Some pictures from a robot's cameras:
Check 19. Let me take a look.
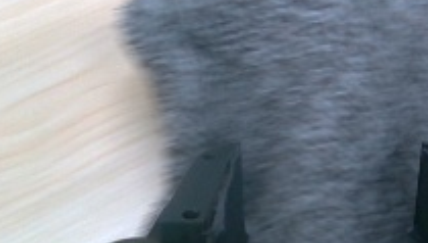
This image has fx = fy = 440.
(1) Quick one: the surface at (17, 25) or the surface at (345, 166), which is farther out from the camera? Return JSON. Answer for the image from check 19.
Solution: {"value": "surface at (17, 25)"}
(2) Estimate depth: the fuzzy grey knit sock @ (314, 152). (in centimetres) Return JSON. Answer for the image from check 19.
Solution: {"value_cm": 9.6}
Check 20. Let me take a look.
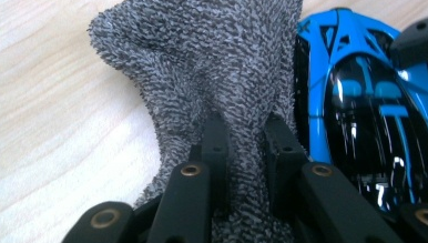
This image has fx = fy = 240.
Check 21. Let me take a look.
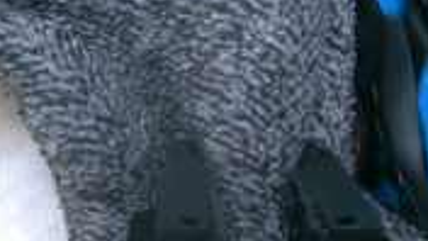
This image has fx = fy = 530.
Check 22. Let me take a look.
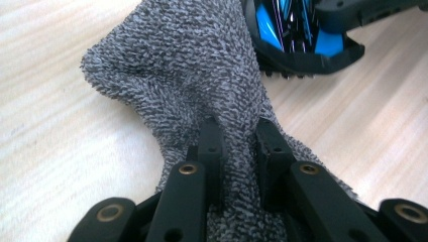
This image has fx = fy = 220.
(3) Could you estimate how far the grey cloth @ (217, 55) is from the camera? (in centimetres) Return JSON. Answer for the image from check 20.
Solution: {"value_cm": 7.6}
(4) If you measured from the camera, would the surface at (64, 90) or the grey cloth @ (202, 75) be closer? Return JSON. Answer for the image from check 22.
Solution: {"value": "grey cloth @ (202, 75)"}
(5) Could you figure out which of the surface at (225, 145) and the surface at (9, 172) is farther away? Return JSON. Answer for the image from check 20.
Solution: {"value": "surface at (9, 172)"}
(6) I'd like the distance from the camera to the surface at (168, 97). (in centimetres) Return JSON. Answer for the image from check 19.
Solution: {"value_cm": 10.8}
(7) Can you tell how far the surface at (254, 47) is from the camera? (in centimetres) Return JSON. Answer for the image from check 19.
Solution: {"value_cm": 11.1}
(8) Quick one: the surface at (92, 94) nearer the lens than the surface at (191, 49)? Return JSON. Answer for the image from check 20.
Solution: {"value": false}
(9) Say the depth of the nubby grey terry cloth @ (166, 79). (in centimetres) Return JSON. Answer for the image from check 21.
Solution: {"value_cm": 8.6}
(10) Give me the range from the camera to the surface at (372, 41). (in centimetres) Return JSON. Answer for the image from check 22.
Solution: {"value_cm": 17.0}
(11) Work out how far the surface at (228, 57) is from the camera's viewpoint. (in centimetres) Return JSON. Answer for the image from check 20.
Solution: {"value_cm": 7.5}
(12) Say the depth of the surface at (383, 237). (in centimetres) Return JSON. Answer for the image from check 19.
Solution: {"value_cm": 8.9}
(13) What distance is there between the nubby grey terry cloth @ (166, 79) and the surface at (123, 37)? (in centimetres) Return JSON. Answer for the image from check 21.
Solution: {"value_cm": 1.0}
